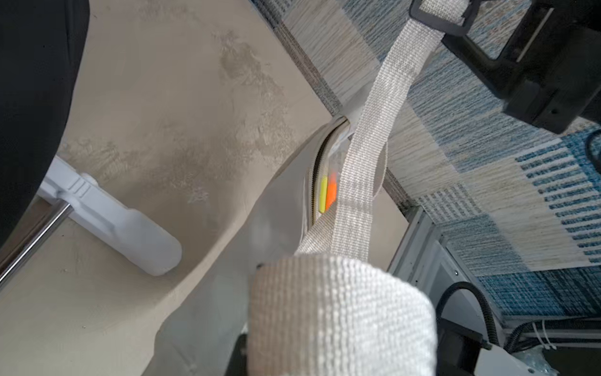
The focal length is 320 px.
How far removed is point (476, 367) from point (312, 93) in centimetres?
44.6

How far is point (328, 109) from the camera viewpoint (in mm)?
699

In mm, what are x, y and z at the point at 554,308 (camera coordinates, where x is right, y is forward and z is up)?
(462, 662, -204)

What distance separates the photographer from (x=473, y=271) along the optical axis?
715mm

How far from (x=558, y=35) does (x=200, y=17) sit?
1.535 ft

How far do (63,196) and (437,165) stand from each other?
58.9 cm

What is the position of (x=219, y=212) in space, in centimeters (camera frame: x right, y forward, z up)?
(-10.9, 41.5, -2.9)

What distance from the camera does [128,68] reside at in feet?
1.294

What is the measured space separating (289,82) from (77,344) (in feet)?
1.541

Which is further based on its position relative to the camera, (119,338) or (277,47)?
(277,47)

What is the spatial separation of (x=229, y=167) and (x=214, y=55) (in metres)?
0.180

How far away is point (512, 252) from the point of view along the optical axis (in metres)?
0.645

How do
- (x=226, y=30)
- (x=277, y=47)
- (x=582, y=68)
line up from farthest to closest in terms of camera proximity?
(x=277, y=47) > (x=226, y=30) > (x=582, y=68)

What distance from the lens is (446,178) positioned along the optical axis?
633 mm

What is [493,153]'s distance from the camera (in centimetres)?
56.5

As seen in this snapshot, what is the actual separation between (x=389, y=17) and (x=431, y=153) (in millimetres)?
237

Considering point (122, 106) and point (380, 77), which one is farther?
point (122, 106)

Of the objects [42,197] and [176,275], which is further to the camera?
[176,275]

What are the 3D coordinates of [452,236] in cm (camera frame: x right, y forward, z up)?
(30.2, 69.5, -8.9)

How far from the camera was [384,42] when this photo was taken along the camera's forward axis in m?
0.566

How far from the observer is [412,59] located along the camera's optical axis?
0.682 ft

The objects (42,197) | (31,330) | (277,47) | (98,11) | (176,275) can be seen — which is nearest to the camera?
(31,330)

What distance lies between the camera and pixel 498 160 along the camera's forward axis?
1.855 feet
